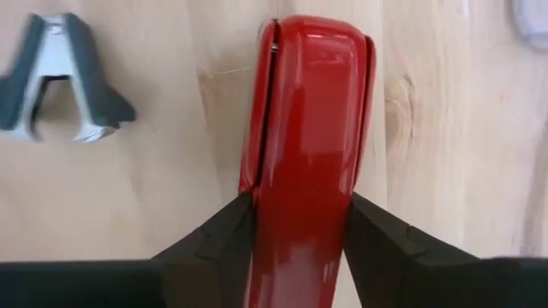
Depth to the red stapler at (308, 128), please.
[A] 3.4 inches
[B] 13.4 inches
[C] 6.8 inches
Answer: [A] 3.4 inches
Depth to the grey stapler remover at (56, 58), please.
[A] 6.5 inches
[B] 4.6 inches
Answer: [B] 4.6 inches
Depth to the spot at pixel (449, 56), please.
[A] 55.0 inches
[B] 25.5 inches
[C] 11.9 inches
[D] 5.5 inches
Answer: [D] 5.5 inches
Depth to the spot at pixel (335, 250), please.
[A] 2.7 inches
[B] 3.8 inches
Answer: [B] 3.8 inches
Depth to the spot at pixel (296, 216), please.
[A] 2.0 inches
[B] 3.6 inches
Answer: [B] 3.6 inches
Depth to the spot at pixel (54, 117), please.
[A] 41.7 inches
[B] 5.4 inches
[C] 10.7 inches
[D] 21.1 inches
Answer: [B] 5.4 inches
